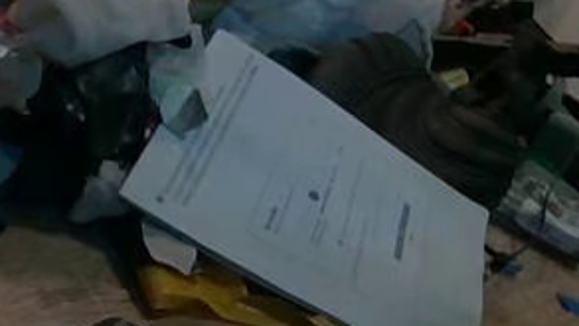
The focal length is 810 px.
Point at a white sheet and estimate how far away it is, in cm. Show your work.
Position in the image: (313, 202)
Endpoints: (193, 129), (481, 306)
Apparent size = sqrt((481 - 193)^2 + (306 - 129)^2) = 338 px
Actual size: about 15.0 cm
Depth = focal length * actual size / apparent size = 810 * 15.0 / 338 = 35.9 cm
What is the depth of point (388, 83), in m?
0.419
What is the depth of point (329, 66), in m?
0.405
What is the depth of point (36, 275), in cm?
25.8
